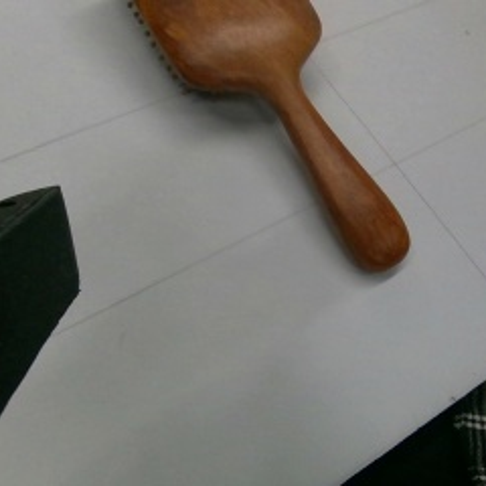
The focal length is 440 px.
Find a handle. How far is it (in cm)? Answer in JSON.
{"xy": [365, 215], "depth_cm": 19.2}
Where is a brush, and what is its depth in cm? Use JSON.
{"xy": [237, 45], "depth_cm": 20.3}
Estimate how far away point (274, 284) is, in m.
0.195
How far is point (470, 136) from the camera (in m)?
0.240
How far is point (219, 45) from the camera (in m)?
0.202
